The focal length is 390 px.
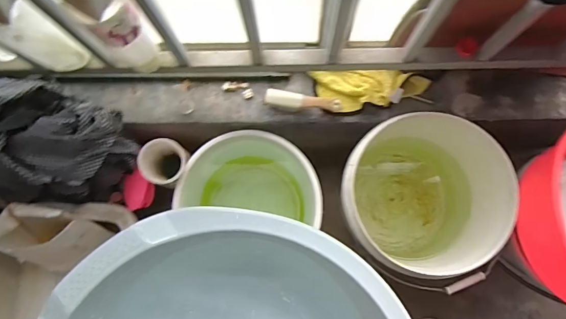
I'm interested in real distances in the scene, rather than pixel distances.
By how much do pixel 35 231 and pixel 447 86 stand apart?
0.89 m

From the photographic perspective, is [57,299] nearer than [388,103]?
Yes

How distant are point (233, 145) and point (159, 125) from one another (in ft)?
0.63

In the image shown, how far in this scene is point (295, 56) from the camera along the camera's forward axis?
27.08 inches

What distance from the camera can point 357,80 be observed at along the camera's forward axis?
80.1 centimetres

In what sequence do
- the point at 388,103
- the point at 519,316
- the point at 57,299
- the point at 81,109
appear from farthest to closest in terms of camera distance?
the point at 519,316 > the point at 388,103 > the point at 81,109 > the point at 57,299

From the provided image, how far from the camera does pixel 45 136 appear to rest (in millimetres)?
675

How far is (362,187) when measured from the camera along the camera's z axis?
1.01 metres

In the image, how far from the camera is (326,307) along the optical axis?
0.49m

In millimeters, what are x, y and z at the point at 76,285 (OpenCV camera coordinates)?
(-188, 114, 356)

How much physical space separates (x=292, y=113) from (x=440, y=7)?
358 millimetres

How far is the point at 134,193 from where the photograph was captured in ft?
2.77

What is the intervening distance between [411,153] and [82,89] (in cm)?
77.7

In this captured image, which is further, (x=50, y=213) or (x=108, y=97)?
(x=108, y=97)

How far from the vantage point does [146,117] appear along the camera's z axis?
0.81 m

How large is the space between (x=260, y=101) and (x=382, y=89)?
246 millimetres

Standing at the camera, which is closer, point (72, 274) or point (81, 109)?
point (72, 274)

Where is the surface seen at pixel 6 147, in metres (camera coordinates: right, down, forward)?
(-0.468, -0.020, 0.664)

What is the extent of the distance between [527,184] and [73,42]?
789 millimetres

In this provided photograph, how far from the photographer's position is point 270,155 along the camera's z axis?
3.233 ft

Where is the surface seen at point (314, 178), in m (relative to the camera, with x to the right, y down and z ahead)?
(0.065, 0.040, 0.804)

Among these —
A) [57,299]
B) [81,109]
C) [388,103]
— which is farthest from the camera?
[388,103]

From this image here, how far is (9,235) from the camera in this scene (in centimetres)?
76.8
